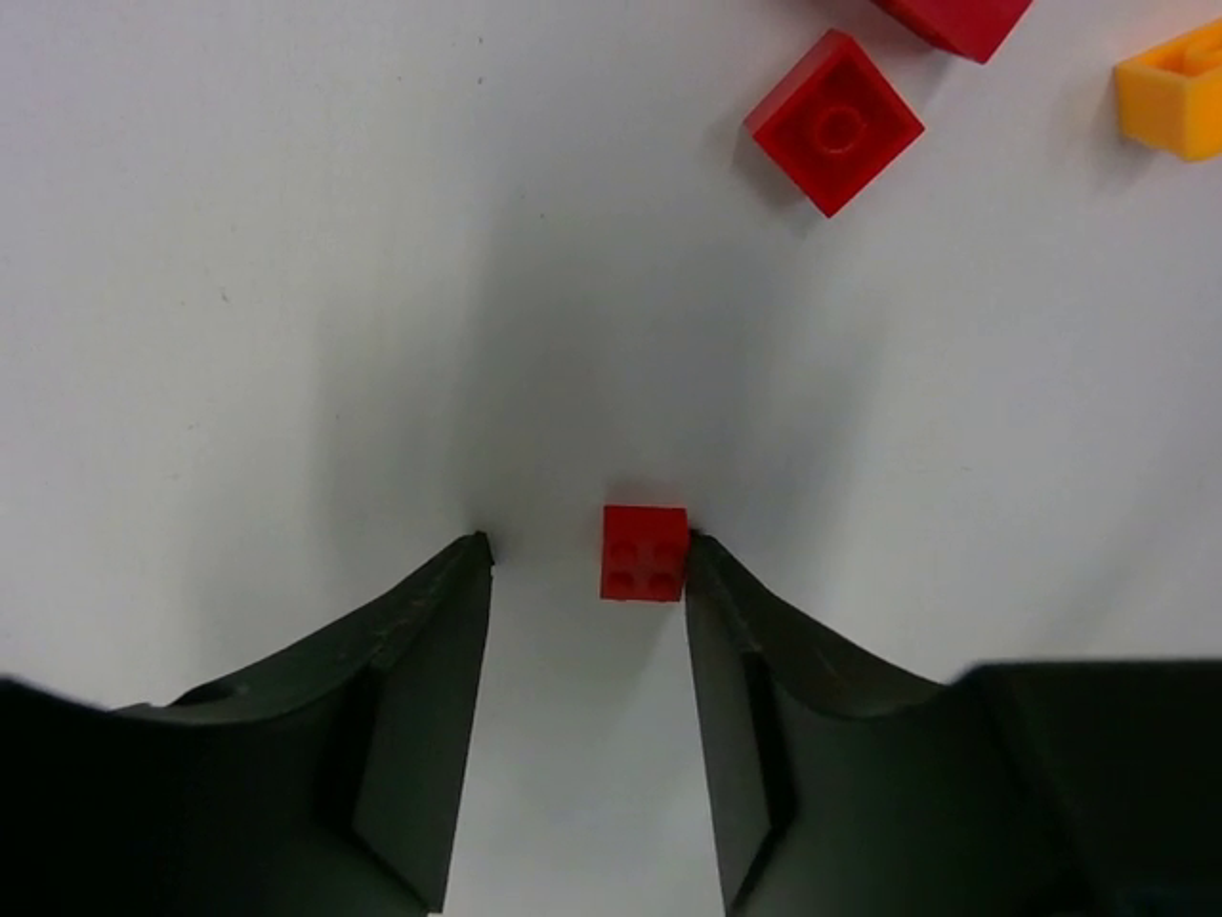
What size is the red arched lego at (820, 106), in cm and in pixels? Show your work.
Real size: about 1.8 cm
Edges: (788, 73), (880, 170)
Apparent size = sqrt((880 - 788)^2 + (170 - 73)^2) = 134 px
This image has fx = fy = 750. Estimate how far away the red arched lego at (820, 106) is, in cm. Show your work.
Distance = focal length * real size / apparent size = 750 * 1.8 / 134 = 10.1 cm
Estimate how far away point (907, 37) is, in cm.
9.7
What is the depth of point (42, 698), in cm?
4.0
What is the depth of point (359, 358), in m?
0.125
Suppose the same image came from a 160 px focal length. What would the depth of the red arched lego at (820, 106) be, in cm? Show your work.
Distance = focal length * real size / apparent size = 160 * 1.8 / 134 = 2.1 cm
